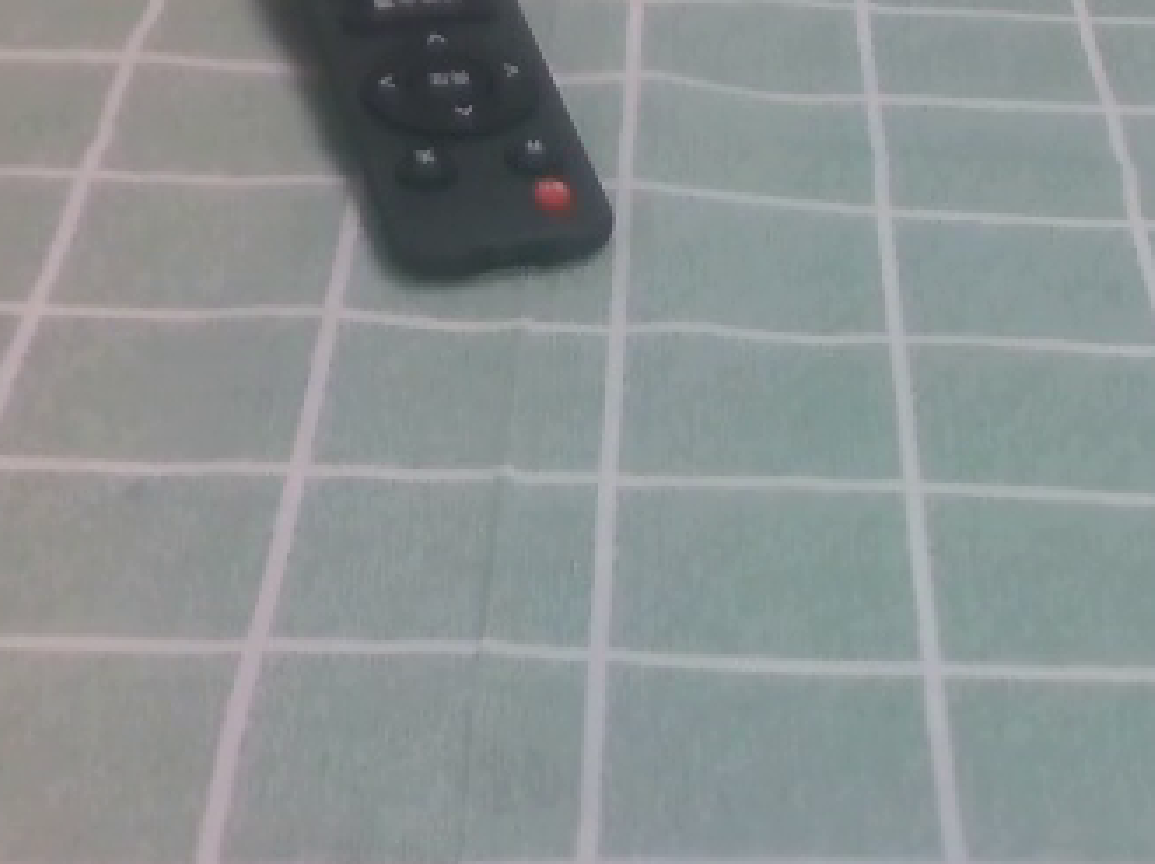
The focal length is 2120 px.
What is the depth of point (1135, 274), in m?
0.406
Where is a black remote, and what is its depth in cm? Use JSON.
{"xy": [425, 33], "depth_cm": 41.8}
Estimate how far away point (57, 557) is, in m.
0.325
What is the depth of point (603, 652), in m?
0.319
